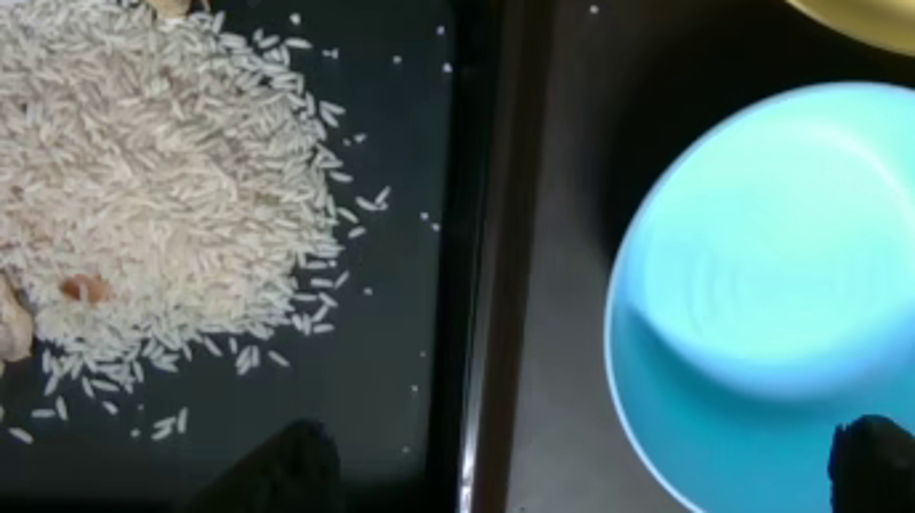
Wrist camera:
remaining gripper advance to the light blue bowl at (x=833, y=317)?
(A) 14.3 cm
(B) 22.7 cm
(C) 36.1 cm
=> (A) 14.3 cm
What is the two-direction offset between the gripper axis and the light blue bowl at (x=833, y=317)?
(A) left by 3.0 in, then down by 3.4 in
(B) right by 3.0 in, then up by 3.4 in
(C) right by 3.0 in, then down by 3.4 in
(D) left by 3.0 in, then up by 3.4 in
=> (C) right by 3.0 in, then down by 3.4 in
